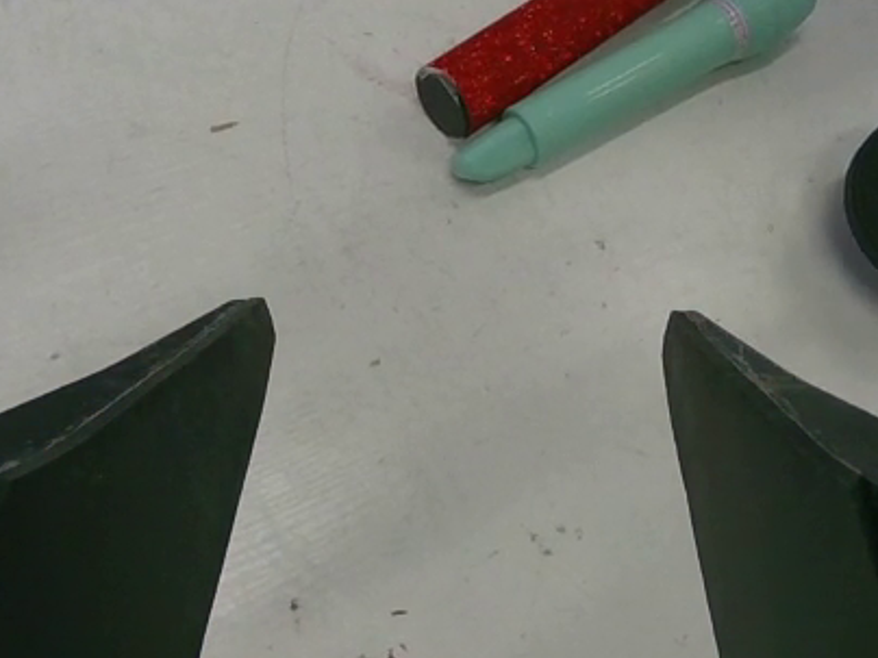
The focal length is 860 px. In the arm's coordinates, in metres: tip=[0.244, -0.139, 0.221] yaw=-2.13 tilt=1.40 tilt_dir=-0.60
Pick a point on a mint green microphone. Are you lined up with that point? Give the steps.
Mint green microphone: at (753, 9)
Going straight down, the gripper lands at: (357, 527)
Offset right in the picture ≈ 0.179 m
Offset up in the picture ≈ 0.262 m
Picture right, in the arm's axes = (cos(yaw), sin(yaw)) = (cos(-2.13), sin(-2.13)) = (-0.531, -0.848)
Picture up, in the arm's axes = (-sin(yaw), cos(yaw)) = (0.848, -0.531)
Move = offset right × picture right + offset up × picture up = 0.179 × (-0.531, -0.848) + 0.262 × (0.848, -0.531) = (0.127, -0.291) m
Goal = tip + move = (0.244, -0.139) + (0.127, -0.291) = (0.371, -0.430) m
Distance to move = √(0.127² + (-0.291)²) = 0.318 m
Lined up (within 0.02 m)? 0.318 ≥ 0.02, so no
